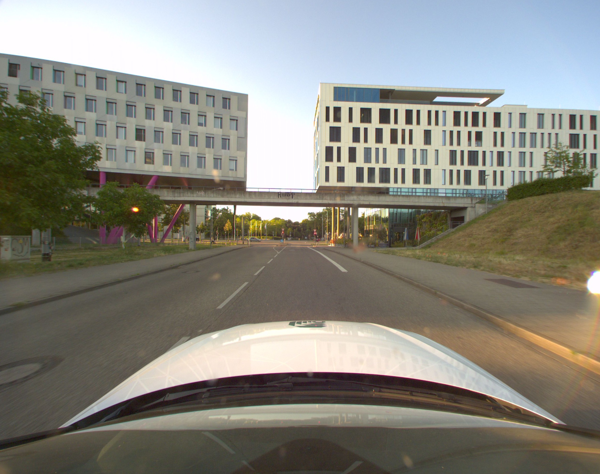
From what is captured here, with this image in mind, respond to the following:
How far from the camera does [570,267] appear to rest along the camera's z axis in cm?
838

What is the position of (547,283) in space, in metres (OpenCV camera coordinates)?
(6.68, 1.29, 6.17)

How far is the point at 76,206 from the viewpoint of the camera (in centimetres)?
1230

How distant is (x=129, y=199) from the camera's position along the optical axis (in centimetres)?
1785

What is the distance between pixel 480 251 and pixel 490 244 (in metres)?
2.43

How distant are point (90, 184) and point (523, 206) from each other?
3500 cm

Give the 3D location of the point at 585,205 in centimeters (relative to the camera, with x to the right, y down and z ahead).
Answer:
(2061, -219, 1644)

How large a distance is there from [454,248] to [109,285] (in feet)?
78.0

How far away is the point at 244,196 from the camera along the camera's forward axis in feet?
87.8

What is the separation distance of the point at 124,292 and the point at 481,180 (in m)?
53.4

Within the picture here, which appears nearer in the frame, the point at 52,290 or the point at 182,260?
the point at 52,290

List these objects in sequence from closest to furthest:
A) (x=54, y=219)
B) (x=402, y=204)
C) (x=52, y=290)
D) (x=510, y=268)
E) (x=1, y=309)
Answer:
(x=1, y=309) → (x=52, y=290) → (x=510, y=268) → (x=54, y=219) → (x=402, y=204)

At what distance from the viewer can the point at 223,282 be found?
7.61 metres

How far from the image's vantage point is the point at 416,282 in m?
6.83

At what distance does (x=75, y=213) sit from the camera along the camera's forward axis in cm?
1209

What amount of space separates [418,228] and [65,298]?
3570 cm

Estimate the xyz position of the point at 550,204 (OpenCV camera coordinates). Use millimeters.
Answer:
(21120, -2687, 19255)

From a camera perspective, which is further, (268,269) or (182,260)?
(182,260)

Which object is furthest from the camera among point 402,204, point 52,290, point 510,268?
point 402,204

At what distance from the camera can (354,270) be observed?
388 inches

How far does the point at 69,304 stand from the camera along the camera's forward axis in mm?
5361

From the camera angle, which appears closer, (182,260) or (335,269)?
(335,269)

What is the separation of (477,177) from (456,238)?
85.4ft
